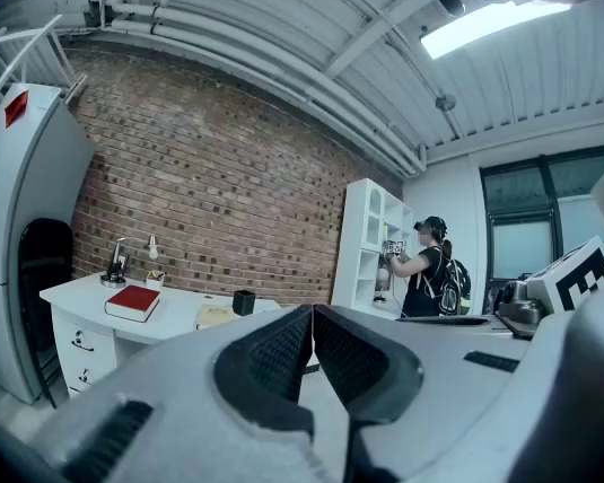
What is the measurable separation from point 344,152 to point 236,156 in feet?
3.839

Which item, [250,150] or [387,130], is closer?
[250,150]

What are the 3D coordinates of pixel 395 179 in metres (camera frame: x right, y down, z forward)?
(1.411, -0.906, 2.244)

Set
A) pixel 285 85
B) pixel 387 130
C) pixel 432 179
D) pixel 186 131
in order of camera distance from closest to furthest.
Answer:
pixel 186 131 → pixel 285 85 → pixel 387 130 → pixel 432 179

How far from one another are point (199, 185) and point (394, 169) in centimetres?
244.8

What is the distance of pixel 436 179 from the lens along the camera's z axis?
6.220ft

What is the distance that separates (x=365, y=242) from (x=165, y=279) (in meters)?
1.494

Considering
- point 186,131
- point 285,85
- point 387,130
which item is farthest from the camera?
point 387,130

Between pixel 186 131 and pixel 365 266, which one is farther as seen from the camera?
pixel 365 266

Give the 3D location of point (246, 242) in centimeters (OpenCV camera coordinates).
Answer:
(-39.9, 0.8, 120.8)

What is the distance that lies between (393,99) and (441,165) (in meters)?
1.207

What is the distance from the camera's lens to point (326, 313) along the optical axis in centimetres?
10.2

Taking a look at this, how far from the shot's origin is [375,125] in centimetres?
136.7

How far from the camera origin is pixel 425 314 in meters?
0.944

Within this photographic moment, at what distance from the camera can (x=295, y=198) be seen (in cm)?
139.7

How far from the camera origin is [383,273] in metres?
1.596

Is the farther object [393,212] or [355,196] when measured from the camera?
[393,212]

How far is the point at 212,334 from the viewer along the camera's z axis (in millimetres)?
72

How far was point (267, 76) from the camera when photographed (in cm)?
103.6

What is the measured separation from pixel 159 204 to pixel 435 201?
9.584 feet

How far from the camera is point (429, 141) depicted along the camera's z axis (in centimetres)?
178.7

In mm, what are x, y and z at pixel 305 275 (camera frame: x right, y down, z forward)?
(28, 297, 1459)

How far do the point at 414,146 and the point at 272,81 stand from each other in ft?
6.851
